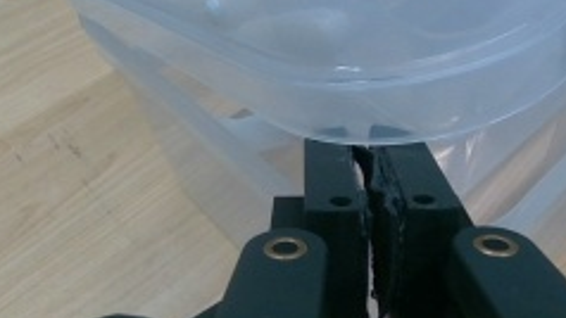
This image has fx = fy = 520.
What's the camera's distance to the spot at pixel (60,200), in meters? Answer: The depth is 0.280 m.
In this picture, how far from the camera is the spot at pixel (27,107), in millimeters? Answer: Around 338 mm.
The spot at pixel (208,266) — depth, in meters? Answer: Roughly 0.237 m.
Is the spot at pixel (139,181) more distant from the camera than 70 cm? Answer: no
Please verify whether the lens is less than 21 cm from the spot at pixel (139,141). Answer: no
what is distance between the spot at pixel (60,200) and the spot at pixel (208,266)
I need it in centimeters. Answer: About 9.6 cm apart.
